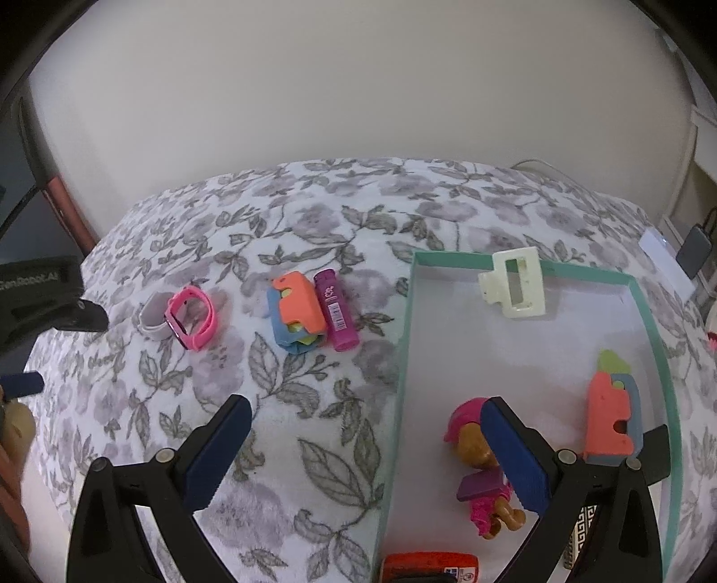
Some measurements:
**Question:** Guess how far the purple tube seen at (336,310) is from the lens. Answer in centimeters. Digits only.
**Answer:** 21.6

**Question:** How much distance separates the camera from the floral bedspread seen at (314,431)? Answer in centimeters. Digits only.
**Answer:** 17.2

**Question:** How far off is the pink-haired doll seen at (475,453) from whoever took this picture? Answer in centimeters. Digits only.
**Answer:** 11.7

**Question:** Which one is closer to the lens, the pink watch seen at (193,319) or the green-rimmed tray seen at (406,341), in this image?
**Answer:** green-rimmed tray

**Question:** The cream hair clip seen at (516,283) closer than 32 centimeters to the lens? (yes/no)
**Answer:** Yes

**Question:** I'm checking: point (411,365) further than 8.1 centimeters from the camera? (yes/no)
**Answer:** Yes

